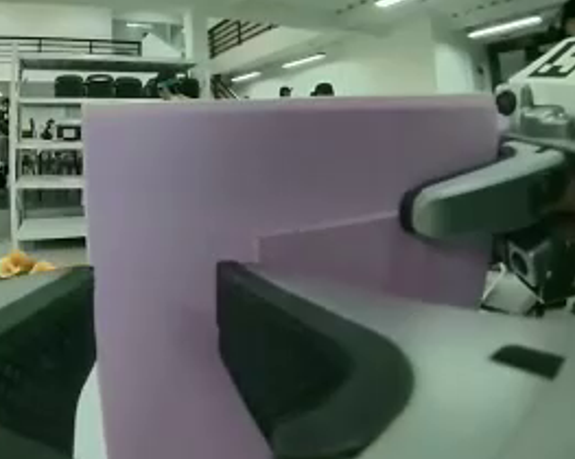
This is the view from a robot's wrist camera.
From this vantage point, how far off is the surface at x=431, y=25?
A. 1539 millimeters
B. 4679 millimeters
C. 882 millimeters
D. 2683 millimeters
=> B.
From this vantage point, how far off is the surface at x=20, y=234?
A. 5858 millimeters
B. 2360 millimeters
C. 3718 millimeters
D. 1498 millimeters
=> B.
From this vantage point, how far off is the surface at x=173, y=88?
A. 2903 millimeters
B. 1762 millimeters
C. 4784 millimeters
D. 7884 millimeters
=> A.
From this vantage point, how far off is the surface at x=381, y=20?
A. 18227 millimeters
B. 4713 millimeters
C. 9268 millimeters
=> B.
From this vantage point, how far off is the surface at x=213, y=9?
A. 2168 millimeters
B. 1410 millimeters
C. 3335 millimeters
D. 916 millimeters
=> C.
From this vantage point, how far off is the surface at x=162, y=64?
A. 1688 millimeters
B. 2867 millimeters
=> B.
